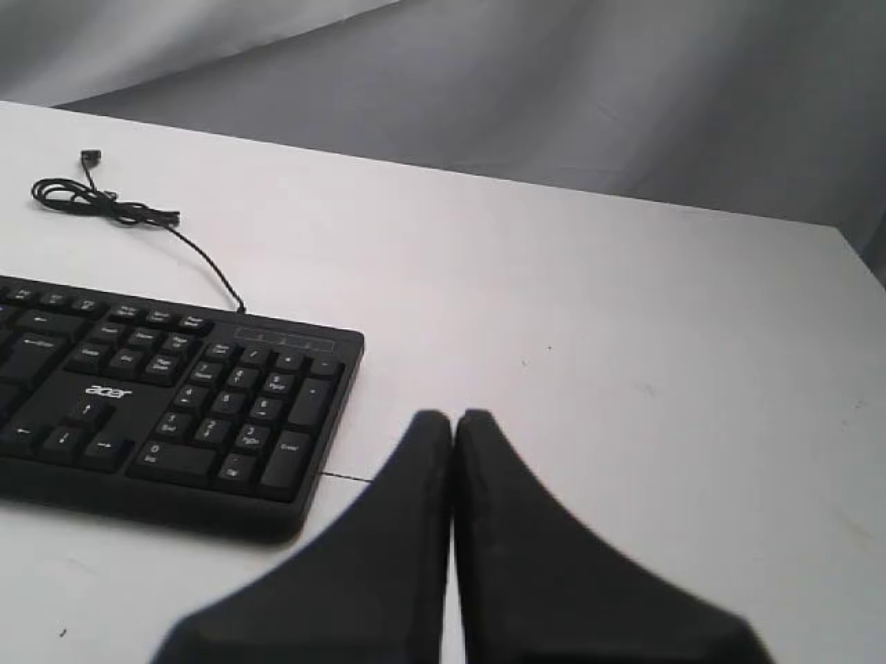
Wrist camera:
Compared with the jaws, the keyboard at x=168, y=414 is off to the left.
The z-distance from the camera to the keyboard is 33.2 cm.
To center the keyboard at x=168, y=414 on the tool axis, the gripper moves 13.2 cm to the left and 9.3 cm down.
